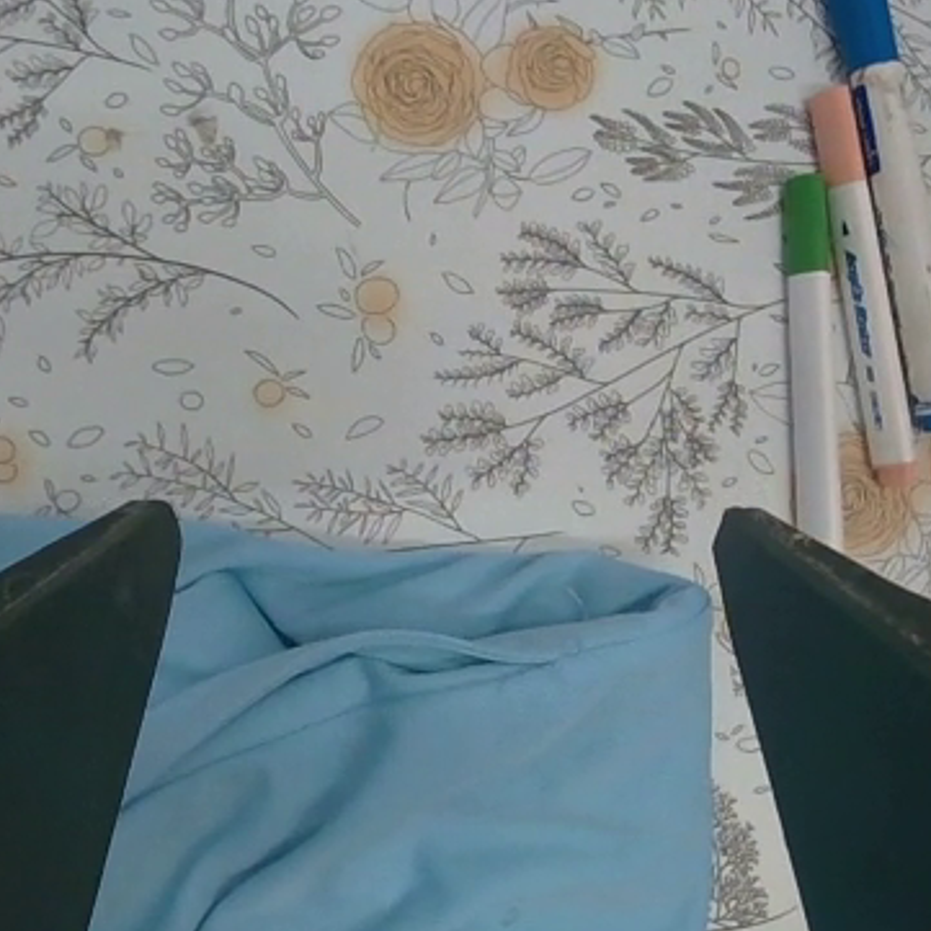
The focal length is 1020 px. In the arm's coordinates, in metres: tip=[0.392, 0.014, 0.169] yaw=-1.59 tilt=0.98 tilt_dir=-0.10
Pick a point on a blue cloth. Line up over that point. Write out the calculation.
Blue cloth: at (419, 785)
Spot straight below the gripper: (395, 515)
Offset right in the image ≈ 0.005 m
Offset up in the image ≈ -0.070 m
Image right, in the arm's axes = (cos(yaw), sin(yaw)) = (cos(-1.59), sin(-1.59)) = (-0.019, -1.000)
Image up, in the arm's axes = (-sin(yaw), cos(yaw)) = (1.000, -0.019)
Move = offset right · image right + offset up · image up = 0.005 · (-0.019, -1.000) + (-0.070) · (1.000, -0.019) = (-0.070, -0.004) m
Target = tip + move = (0.392, 0.014) + (-0.070, -0.004) = (0.322, 0.010) m
Length of the move = √((-0.070)² + (-0.004)²) = 0.070 m
Already lined up (within 0.02 m)? 0.070 ≥ 0.02, so no
